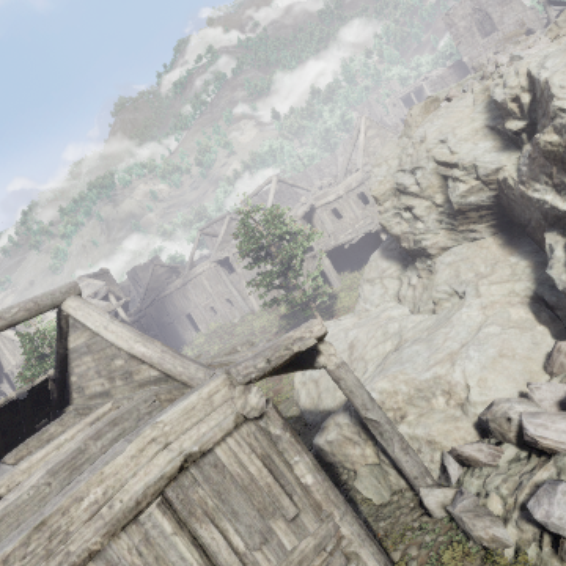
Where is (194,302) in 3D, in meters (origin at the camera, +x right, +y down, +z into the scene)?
(-8.40, 1.77, 46.86)

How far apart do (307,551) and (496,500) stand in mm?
3396

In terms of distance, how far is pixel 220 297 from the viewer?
4443 cm

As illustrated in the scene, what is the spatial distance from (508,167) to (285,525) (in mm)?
9856

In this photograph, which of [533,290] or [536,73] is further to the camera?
[533,290]

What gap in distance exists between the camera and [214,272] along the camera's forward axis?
43624mm

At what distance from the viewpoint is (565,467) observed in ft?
27.0

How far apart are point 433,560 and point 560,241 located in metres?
7.01

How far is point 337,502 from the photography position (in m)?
8.76

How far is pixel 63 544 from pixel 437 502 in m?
6.77

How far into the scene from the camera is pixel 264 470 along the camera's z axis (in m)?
8.11

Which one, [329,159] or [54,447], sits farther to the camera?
[329,159]

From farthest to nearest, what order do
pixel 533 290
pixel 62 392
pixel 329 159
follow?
1. pixel 329 159
2. pixel 62 392
3. pixel 533 290

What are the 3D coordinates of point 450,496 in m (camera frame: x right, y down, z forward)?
(3.16, 4.03, 9.88)

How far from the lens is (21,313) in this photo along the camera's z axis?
34.9 ft

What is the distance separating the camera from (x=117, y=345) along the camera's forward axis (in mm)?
9905

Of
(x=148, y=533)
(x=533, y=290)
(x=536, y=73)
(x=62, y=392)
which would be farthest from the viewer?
(x=62, y=392)

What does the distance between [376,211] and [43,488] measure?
996 inches

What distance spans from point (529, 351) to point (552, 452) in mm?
3412

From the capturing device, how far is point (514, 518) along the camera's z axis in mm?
8385

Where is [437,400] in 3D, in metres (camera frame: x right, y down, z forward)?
(3.50, 2.64, 11.73)

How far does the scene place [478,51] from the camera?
4857cm
